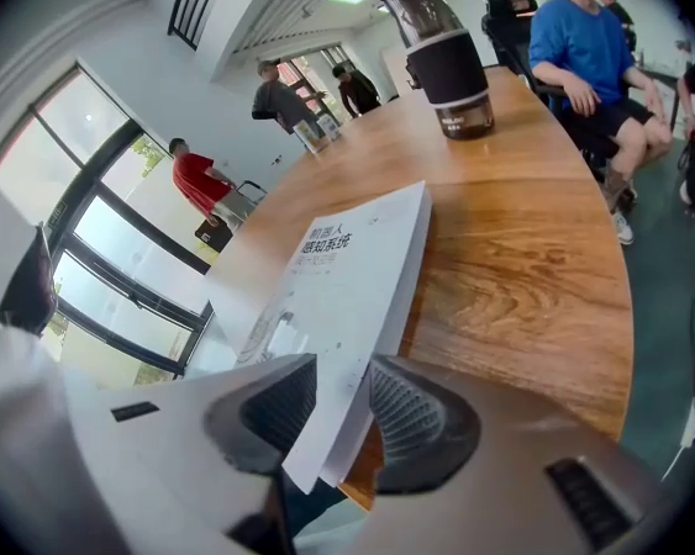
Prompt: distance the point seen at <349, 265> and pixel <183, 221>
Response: 3.030 metres

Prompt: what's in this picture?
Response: A gripper's two jaws are at the edge of a wooden table with a white book and a dark bottle on it, with several people around the room.

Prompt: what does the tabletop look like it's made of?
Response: Wood, or a wood-look finish

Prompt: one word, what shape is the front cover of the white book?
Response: Rectangular

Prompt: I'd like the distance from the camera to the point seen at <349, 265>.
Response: 0.185 metres

